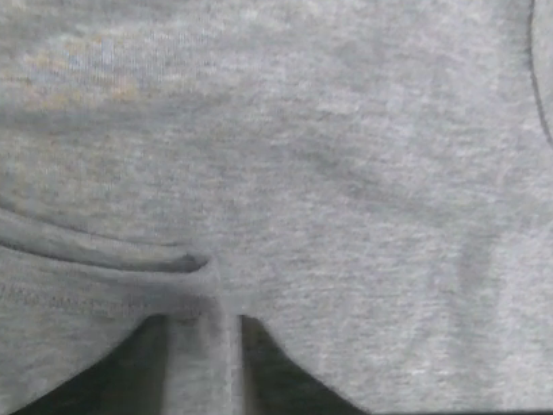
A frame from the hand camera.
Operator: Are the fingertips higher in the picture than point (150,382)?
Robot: yes
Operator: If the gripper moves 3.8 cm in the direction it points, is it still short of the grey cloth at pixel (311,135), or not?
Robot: yes
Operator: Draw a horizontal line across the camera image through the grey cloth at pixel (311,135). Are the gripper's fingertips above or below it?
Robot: below
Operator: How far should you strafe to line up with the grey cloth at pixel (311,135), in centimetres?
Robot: right by 3.4 cm
